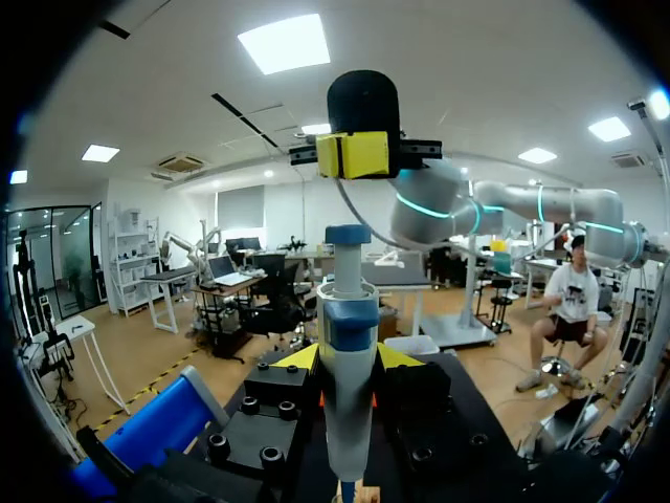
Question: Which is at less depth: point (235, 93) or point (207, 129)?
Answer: point (235, 93)

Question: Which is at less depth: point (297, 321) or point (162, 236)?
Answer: point (297, 321)

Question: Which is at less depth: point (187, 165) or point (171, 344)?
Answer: point (171, 344)

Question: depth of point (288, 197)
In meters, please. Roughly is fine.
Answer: 5.1

